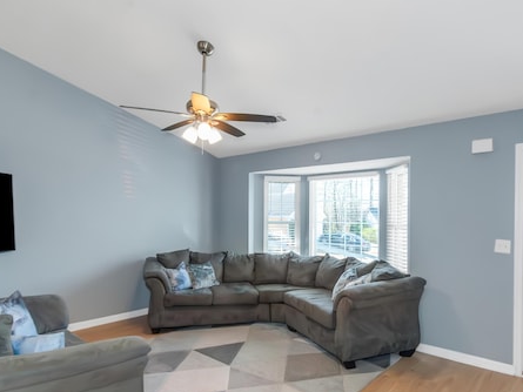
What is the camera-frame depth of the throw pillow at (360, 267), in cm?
387.7
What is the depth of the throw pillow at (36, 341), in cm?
189.3
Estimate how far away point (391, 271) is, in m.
3.391
